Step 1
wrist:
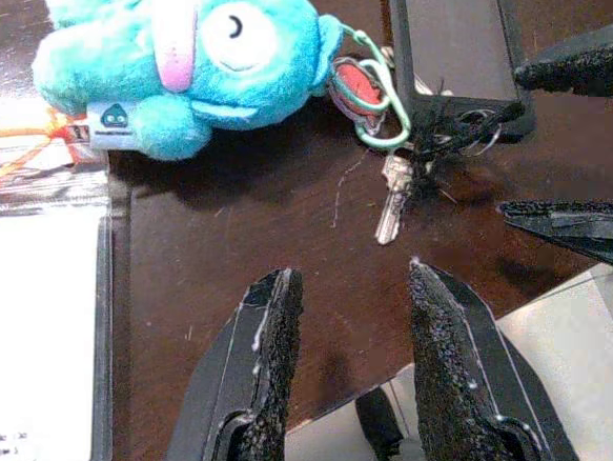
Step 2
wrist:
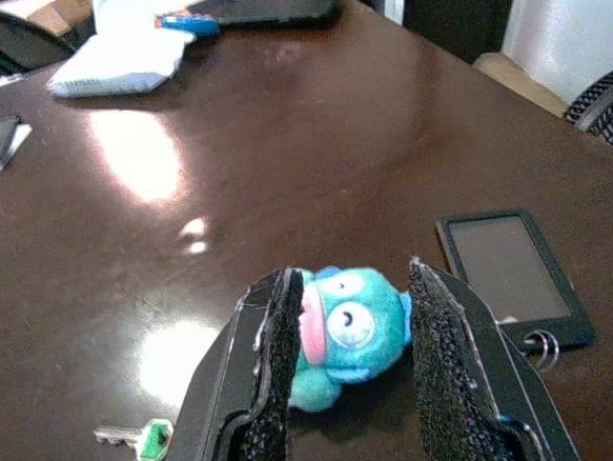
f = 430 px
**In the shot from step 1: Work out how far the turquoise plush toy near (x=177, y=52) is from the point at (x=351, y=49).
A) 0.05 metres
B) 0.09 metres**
B)

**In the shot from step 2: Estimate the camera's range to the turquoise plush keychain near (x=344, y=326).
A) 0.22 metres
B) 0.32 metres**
A)

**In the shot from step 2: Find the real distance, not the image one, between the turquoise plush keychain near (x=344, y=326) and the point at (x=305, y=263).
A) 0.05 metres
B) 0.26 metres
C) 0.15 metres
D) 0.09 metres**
D)

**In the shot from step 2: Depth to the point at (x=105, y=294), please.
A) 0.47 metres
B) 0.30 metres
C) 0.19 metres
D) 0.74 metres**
B)

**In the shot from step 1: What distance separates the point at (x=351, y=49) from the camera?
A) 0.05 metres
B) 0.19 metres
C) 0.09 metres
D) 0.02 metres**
B)

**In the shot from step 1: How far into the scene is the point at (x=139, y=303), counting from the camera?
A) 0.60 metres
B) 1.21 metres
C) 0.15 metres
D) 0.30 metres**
C)

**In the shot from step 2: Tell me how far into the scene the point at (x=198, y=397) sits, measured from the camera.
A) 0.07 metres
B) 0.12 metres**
A)

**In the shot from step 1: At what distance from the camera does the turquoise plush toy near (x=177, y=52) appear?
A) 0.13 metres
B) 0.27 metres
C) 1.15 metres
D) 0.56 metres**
A)

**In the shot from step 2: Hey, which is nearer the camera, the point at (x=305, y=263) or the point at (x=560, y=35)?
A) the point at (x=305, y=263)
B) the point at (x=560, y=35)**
A)

